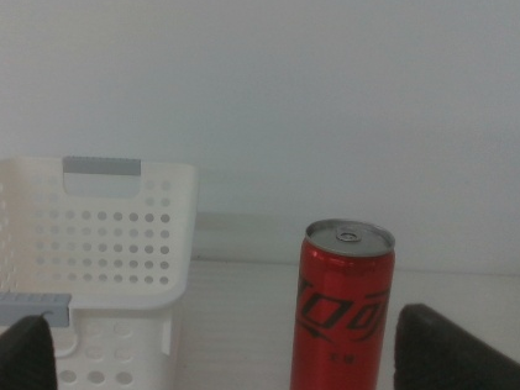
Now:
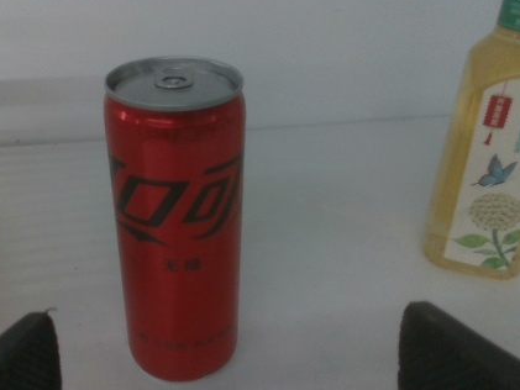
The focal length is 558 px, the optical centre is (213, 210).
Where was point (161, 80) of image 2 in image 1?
[340, 235]
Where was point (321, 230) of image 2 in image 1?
hidden
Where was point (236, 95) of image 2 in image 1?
[389, 251]
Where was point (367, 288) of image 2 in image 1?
out of view
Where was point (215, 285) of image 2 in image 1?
[360, 377]
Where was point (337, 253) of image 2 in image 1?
hidden
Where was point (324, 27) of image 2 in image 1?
[455, 194]
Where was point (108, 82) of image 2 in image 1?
[307, 231]
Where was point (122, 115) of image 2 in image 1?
[314, 253]
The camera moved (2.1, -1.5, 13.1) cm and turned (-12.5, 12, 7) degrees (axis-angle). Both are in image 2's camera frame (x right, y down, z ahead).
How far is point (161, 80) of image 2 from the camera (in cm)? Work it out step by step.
Same point in image 1: (340, 235)
Lens distortion: small
Corrected for the turn = (340, 235) rotated by (12.5, -12, -7) degrees = (217, 105)
Parallax in x = 217 - 161 = 56 px
Pixels from centre = 217 - 213 = 4 px
Depth = (focal length * move right - pixels from centre * move ahead) / parallax = (558 * 2.1 - 4 * 13.1) / 56 = (1171.8 - 52.4) / 56 = 1119.4 / 56 = 20.0 cm
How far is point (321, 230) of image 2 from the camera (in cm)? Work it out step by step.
Same point in image 1: hidden, so can't triangulate
Estimated depth ~ 39.1 cm
